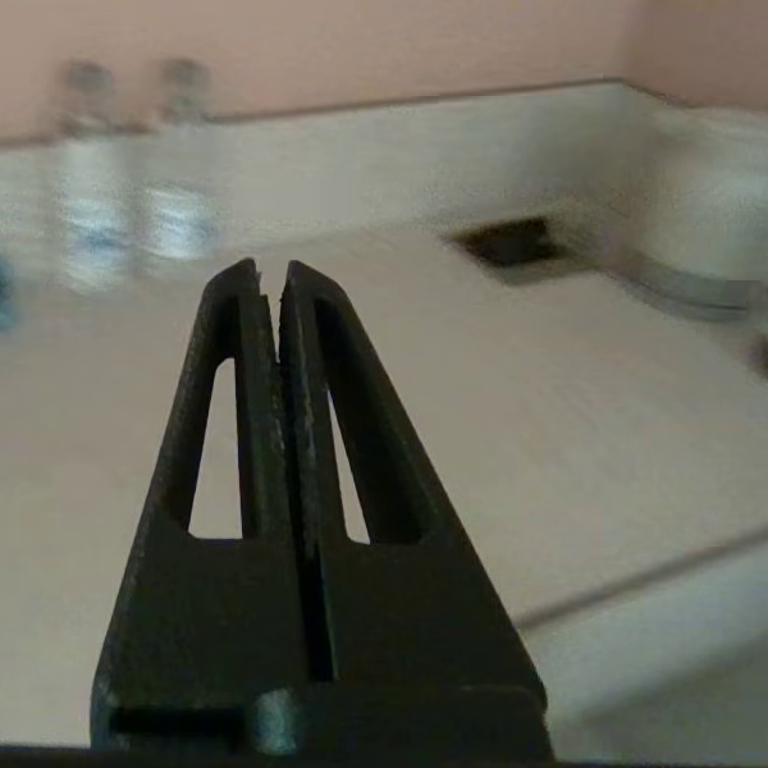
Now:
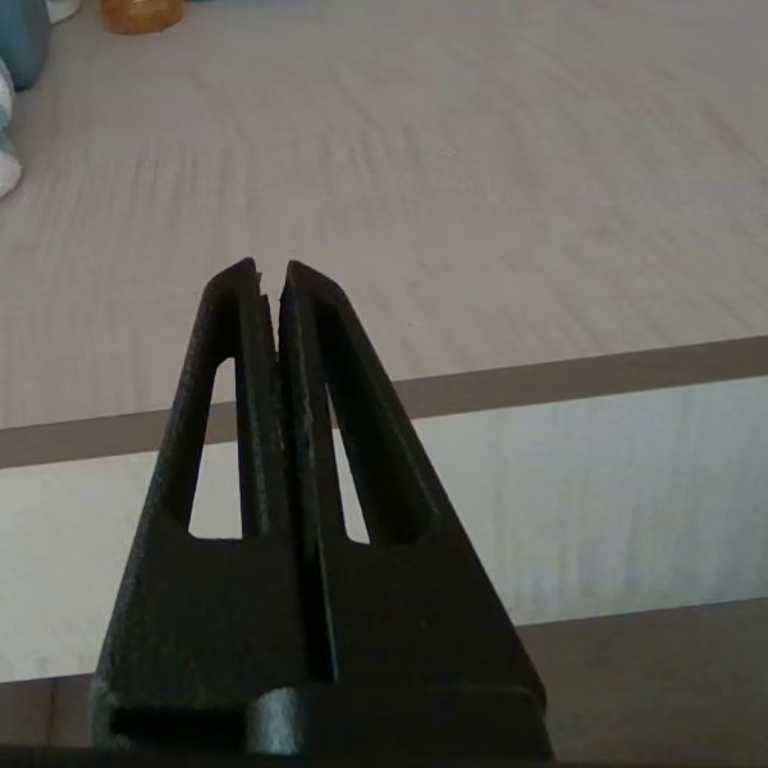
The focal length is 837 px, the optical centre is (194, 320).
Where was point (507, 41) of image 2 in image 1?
[149, 400]
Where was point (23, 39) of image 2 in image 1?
out of view
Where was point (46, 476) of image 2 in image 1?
out of view
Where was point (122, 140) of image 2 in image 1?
out of view
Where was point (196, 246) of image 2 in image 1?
out of view
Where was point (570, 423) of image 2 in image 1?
out of view
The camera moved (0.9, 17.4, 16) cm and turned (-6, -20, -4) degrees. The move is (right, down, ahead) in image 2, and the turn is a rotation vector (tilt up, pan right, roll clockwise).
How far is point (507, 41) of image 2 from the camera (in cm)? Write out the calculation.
Match in image 1: (149, 400)
Lens distortion: small
Corrected for the turn = (149, 400) rotated by (6, 20, 4) degrees = (446, 320)
Parallax in y = 320 − 41 = 279 px
Pixels from centre = 320 − 320 = 0 px
Depth = (focal length × move down − pixels from centre × move ahead) ÷ parallax = (837 × 17.4 − 0 × 16) ÷ 279 = (14563.8 − 0) ÷ 279 = 14563.8 ÷ 279 = 52.2 cm
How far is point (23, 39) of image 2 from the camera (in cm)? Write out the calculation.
Match in image 1: out of view, so can't triangulate
Estimated depth ≈ 52.7 cm
